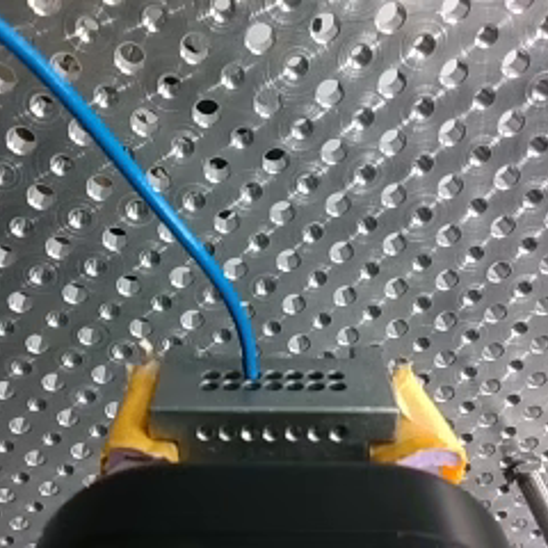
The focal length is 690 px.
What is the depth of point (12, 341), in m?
0.265
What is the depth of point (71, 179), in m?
0.230
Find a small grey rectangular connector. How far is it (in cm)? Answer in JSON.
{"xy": [311, 414], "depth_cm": 12.1}
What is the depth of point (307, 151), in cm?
23.2
